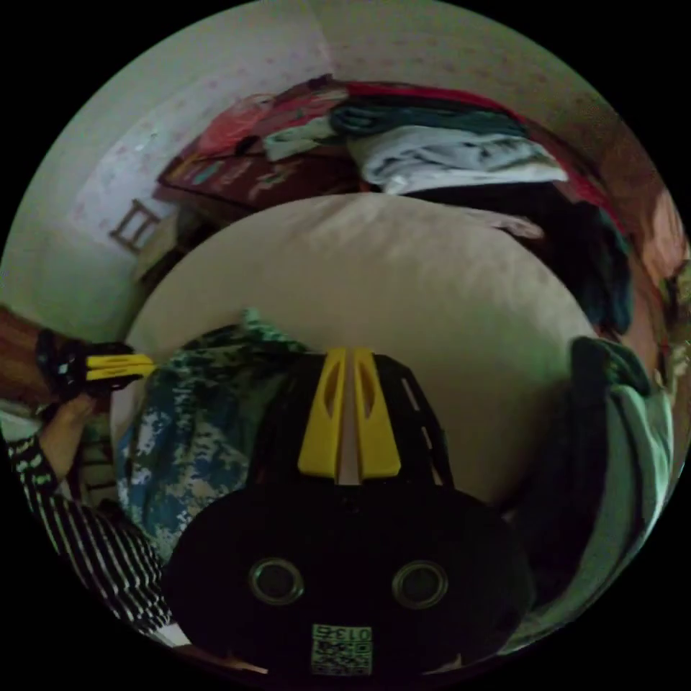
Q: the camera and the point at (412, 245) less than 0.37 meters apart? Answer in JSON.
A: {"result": true}
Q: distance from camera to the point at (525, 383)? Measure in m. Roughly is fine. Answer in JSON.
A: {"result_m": 0.16}
